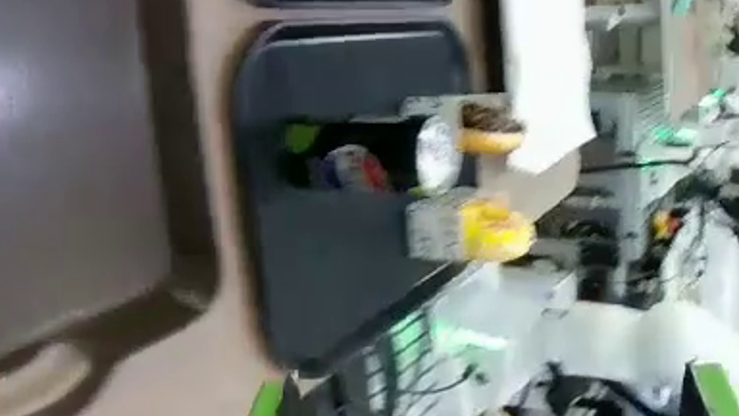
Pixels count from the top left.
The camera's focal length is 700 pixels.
For a two-finger grasp, how wide is the slim can seen at [376, 155]?

That'd be about 4.9cm.

How long is the slim can seen at [376, 155], measured along its longest visible side?

close to 13.0cm

From where this photo was taken, how far away is the slim can seen at [376, 155]?

Roughly 47.4cm from the viewpoint.

